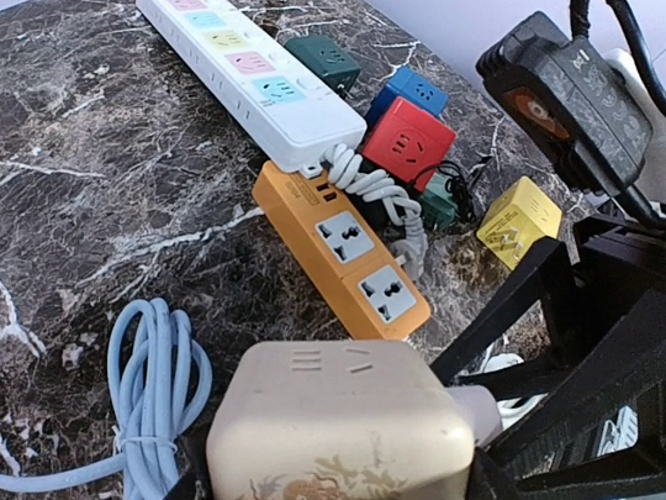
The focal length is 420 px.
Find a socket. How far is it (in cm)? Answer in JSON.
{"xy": [342, 256], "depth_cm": 28.7}
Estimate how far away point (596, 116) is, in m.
0.09
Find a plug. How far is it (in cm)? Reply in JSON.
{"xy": [317, 52], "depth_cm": 35.7}
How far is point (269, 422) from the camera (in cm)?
7.7
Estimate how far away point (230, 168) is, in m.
0.32
